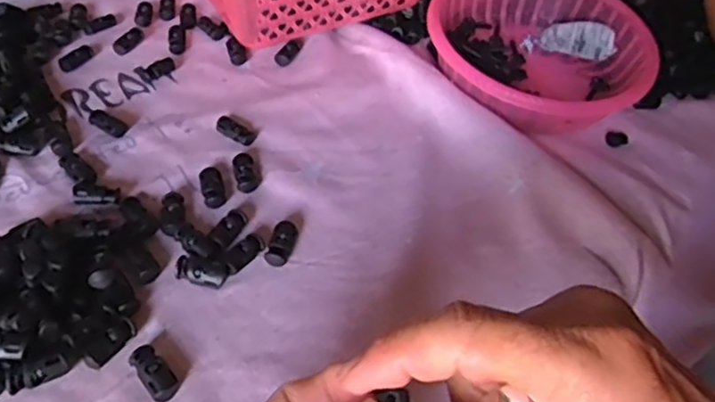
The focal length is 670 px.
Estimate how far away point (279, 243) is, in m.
0.386
